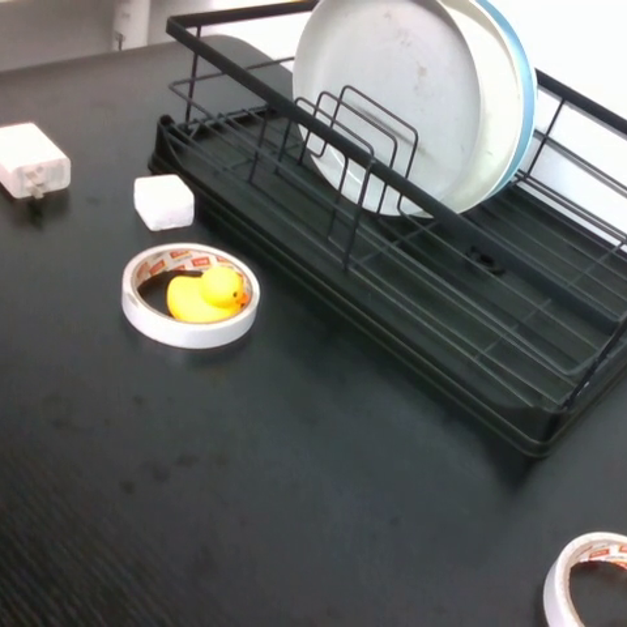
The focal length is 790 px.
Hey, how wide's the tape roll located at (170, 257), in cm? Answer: 9.0 cm
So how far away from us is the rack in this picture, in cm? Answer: 67.7 cm
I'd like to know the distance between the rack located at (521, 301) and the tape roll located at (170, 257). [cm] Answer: 28.8 cm
